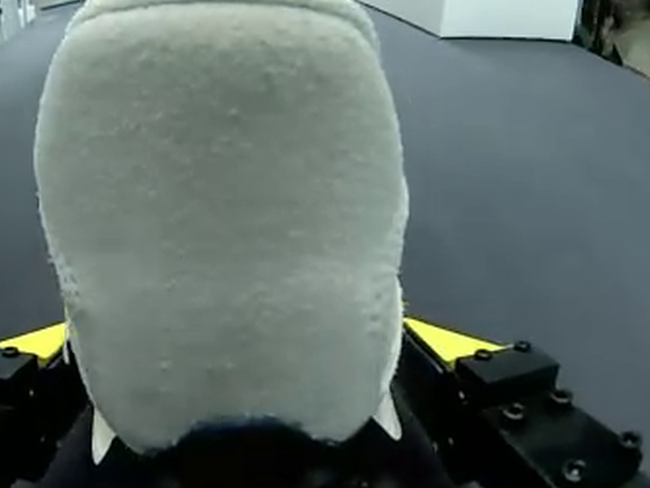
**How far away does the point at x=306, y=406 sit from the point where this was shot? Roughly is fine. Say it as you would aloud.**
seven centimetres

**Tell me which of the point at x=515, y=277 and the point at x=570, y=165 sits nearer to the lens.**
the point at x=515, y=277

**distance the point at x=543, y=93 and the point at x=306, y=406
Roughly is fine. Say it as you would aloud.**
thirty-nine centimetres

**Which sits in front relative to the camera, the point at x=46, y=436 or the point at x=543, y=93?**
the point at x=46, y=436

**distance from the point at x=523, y=157 to the point at x=570, y=165? Roughly is fine. Say it as you would aloud.**
four centimetres

**how far the point at x=515, y=277 from the point at x=145, y=416
Roughly is fine. Say it as you would aloud.**
sixteen centimetres

